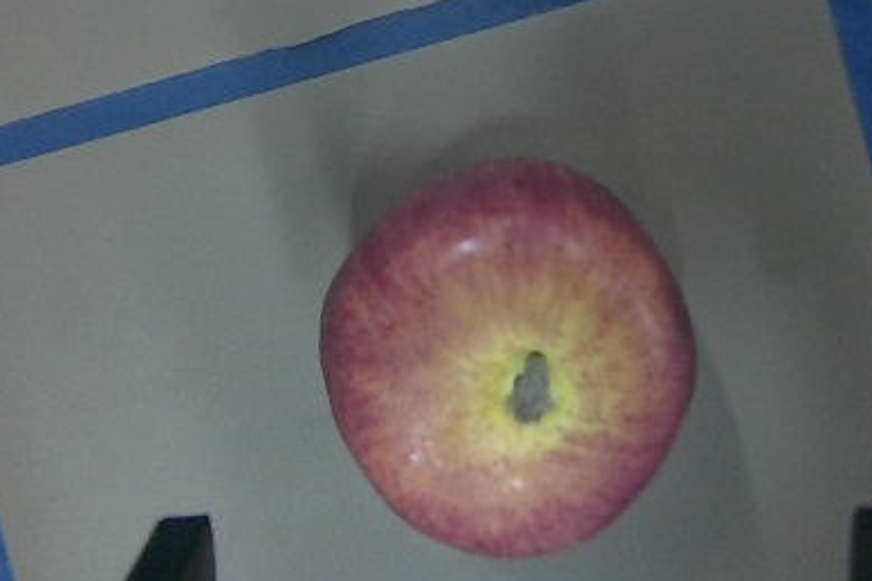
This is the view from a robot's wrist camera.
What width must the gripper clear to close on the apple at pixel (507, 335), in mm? Approx. 74 millimetres
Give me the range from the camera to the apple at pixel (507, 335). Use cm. Approx. 20.6 centimetres
